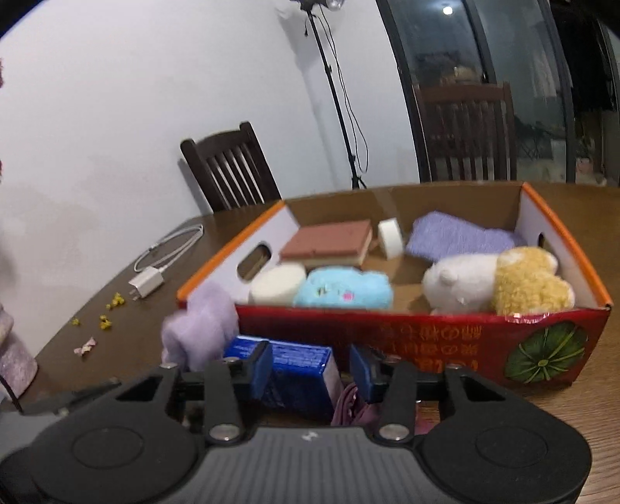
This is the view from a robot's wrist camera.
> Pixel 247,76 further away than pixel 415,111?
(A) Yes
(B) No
(B)
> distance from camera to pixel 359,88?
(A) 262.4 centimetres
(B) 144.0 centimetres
(B)
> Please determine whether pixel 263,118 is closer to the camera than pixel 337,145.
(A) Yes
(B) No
(A)
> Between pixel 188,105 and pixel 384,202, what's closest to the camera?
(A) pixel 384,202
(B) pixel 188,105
(A)
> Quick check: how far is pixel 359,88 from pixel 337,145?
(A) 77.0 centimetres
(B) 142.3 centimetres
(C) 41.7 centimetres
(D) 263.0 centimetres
(C)
